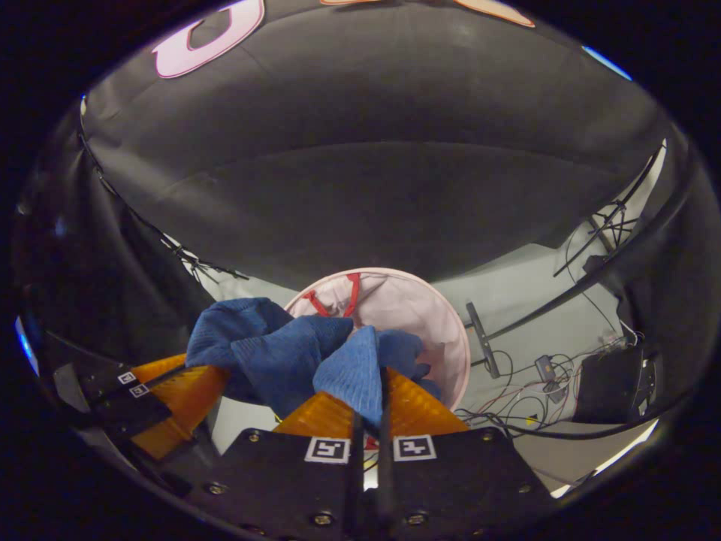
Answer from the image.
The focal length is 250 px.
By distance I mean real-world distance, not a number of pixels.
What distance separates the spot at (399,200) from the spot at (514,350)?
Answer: Approx. 75.7 cm.
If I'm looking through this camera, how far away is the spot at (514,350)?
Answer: Approx. 72.8 cm.
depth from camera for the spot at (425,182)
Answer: Approx. 42.9 cm.
